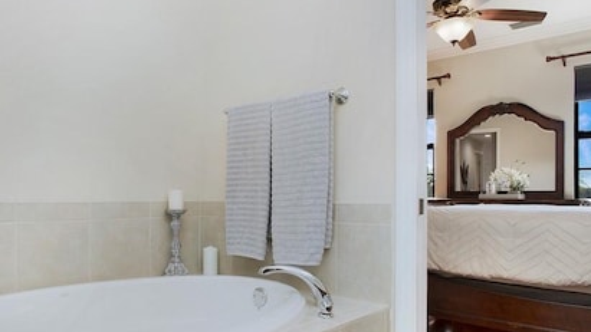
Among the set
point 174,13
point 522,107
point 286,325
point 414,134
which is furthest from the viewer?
point 522,107

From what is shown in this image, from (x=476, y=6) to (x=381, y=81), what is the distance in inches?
84.4

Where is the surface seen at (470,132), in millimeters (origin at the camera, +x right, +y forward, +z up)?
(1909, 5071, 346)

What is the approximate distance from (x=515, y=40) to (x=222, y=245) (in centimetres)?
424

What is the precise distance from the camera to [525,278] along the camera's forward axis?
2.29 m

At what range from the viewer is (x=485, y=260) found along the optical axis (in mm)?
2408

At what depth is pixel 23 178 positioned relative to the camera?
146 cm

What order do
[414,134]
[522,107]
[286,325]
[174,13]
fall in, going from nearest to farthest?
1. [286,325]
2. [414,134]
3. [174,13]
4. [522,107]

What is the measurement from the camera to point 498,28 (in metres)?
4.69

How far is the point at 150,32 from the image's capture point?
1976 mm

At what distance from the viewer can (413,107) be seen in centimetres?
153

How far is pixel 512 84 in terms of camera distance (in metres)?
4.98

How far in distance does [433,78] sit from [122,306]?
188 inches

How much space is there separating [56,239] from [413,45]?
1.48m

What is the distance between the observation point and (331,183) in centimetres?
165

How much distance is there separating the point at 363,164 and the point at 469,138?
3.84 m

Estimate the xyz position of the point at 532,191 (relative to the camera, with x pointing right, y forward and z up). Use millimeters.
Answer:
(2388, 4704, -285)

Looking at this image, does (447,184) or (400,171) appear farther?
(447,184)

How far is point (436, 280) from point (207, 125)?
162 cm

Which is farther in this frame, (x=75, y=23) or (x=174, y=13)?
(x=174, y=13)

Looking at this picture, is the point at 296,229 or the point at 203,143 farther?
the point at 203,143

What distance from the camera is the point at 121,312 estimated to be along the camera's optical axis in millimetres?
1530

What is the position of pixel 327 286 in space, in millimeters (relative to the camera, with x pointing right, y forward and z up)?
(117, 1660, -473)
